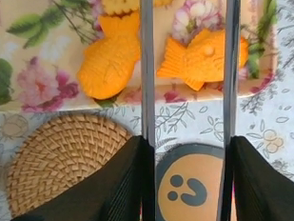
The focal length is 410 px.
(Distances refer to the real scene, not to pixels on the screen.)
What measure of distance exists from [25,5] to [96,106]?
0.08 m

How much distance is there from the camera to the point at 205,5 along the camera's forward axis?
0.893ft

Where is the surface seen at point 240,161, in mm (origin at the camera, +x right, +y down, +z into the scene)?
(26, 14, 113)

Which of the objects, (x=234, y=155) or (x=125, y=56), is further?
(x=125, y=56)

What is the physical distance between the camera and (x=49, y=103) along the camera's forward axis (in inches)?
11.39

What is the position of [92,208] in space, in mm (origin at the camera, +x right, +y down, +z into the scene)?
(-10, 19, 83)

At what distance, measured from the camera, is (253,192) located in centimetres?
9.0

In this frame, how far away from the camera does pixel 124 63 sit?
0.27 meters

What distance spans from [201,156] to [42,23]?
0.15 m

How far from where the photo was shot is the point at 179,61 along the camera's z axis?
0.890ft

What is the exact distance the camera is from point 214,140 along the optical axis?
0.30 metres

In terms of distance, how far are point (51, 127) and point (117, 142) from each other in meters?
0.05

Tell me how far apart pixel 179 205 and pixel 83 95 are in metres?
0.11

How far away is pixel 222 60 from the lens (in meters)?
0.26

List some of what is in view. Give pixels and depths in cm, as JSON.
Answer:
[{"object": "orange-faced coaster", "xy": [195, 193], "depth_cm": 30.5}]

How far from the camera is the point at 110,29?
10.74 inches

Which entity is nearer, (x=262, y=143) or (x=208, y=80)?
(x=208, y=80)

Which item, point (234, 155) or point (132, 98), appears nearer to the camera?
point (234, 155)
